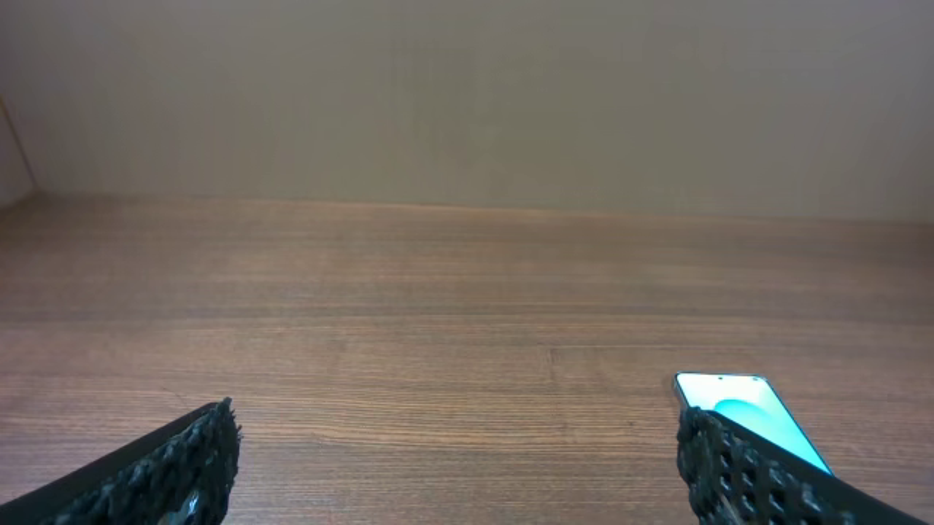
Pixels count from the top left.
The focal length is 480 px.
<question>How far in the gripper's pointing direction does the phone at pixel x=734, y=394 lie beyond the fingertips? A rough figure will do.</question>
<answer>Looks like 192 millimetres.</answer>
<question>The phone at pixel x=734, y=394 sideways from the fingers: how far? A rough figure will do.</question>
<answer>Just about 192 millimetres to the right.</answer>
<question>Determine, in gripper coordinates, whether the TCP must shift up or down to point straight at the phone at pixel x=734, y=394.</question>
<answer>It's down in the gripper's frame.</answer>
